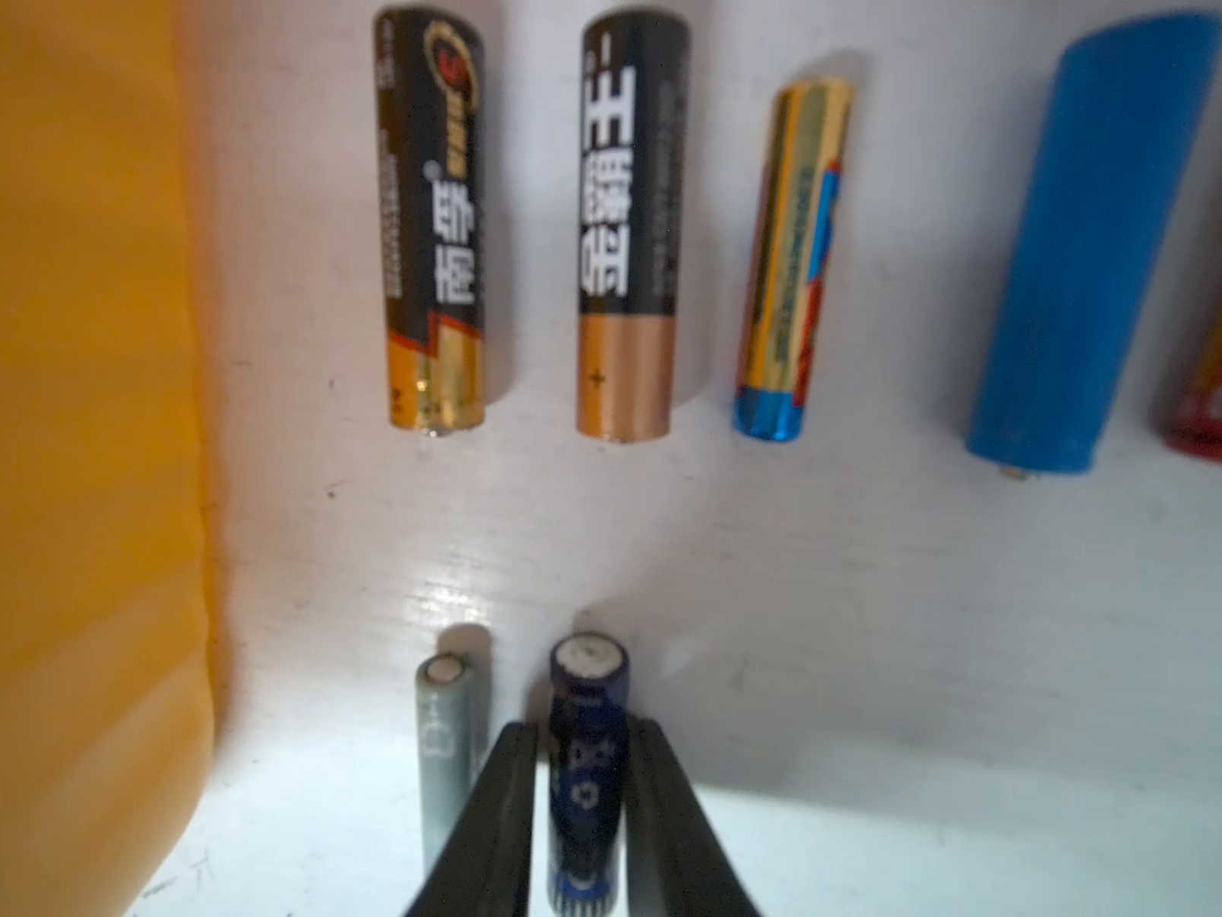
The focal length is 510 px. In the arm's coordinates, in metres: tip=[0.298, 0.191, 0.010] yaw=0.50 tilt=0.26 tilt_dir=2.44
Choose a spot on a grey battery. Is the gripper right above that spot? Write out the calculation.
Grey battery: pixel (447, 738)
Spot straight below the gripper: (573, 749)
Offset right in the image ≈ -0.021 m
Offset up in the image ≈ 0.007 m
Image right, in the arm's axes = (cos(yaw), sin(yaw)) = (cos(0.50), sin(0.50)) = (0.878, 0.479)
Image up, in the arm's axes = (-sin(yaw), cos(yaw)) = (-0.479, 0.878)
Move = offset right * image right + offset up * image up = -0.021 * (0.878, 0.479) + 0.007 * (-0.479, 0.878) = (-0.022, -0.004) m
Target = tip + move = (0.298, 0.191) + (-0.022, -0.004) = (0.276, 0.187) m
Distance to move = sqrt((-0.022)^2 + (-0.004)^2) = 0.022 m
Lined up (within 0.02 m)? 0.022 >= 0.02, so no
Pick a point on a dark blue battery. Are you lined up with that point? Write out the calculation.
Dark blue battery: pixel (586, 690)
Spot straight below the gripper: (573, 749)
Offset right in the image ≈ 0.003 m
Offset up in the image ≈ 0.020 m
Image right, in the arm's axes = (cos(yaw), sin(yaw)) = (cos(0.50), sin(0.50)) = (0.878, 0.479)
Image up, in the arm's axes = (-sin(yaw), cos(yaw)) = (-0.479, 0.878)
Move = offset right * image right + offset up * image up = 0.003 * (0.878, 0.479) + 0.020 * (-0.479, 0.878) = (-0.007, 0.019) m
Target = tip + move = (0.298, 0.191) + (-0.007, 0.019) = (0.291, 0.210) m
Distance to move = sqrt((-0.007)^2 + 0.019^2) = 0.02025 m
Lined up (within 0.02 m)? 0.02025 >= 0.02, so no
